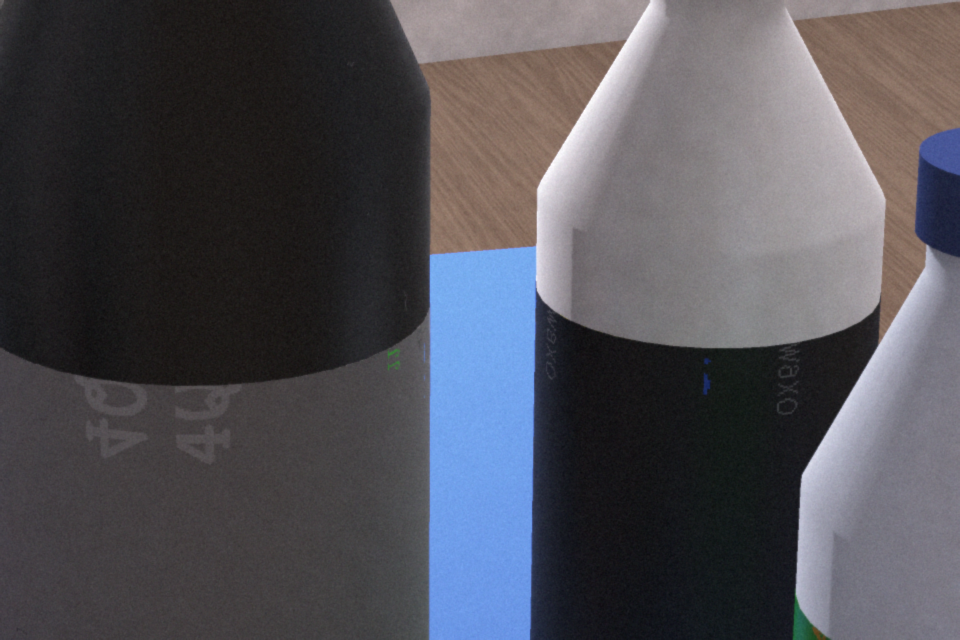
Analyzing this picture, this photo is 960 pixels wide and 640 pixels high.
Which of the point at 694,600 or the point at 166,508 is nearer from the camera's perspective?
the point at 166,508

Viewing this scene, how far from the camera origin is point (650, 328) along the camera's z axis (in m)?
0.648

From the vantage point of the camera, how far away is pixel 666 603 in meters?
0.666

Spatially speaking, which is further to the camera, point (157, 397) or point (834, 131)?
point (834, 131)

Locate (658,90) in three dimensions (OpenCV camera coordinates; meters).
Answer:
(0.034, -0.044, 0.648)

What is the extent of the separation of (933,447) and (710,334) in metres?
0.128

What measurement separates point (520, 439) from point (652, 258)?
0.265 metres

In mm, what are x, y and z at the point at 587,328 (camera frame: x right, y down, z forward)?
(21, 2, 656)

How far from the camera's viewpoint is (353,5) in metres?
0.536

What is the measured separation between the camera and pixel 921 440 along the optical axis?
0.523 m

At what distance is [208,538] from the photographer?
543 mm

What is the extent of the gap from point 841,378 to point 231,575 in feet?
0.529

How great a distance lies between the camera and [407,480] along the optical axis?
1.848ft

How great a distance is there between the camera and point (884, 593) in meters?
0.525

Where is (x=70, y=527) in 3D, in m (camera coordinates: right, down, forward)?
(-0.066, 0.033, 0.548)

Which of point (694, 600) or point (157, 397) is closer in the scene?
point (157, 397)

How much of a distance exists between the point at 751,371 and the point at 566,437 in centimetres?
4.2

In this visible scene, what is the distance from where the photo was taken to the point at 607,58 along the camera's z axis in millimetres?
3892

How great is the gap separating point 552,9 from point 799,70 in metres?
3.275

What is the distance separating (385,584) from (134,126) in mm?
92

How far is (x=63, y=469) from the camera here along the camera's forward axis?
54.5 centimetres
